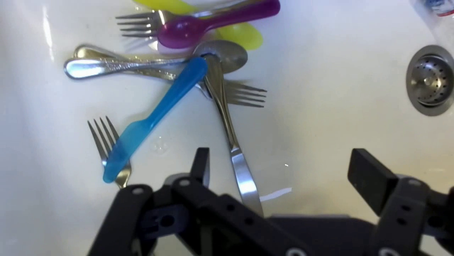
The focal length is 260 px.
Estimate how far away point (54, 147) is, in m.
0.27
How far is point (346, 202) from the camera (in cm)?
37.5
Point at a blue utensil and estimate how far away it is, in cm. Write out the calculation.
Pixel: (137, 131)
Opposite edges: (103, 173), (203, 58)
Apparent size = sqrt((203 - 103)**2 + (173 - 58)**2) = 152 px
Physical size ~ 16.6 cm
Distance = focal length * physical size / apparent size = 260 * 16.6 / 152 = 28.4 cm
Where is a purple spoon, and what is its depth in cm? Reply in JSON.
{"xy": [182, 32], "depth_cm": 28.4}
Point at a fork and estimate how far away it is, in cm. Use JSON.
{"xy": [122, 179], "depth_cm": 28.9}
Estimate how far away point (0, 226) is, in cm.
25.2
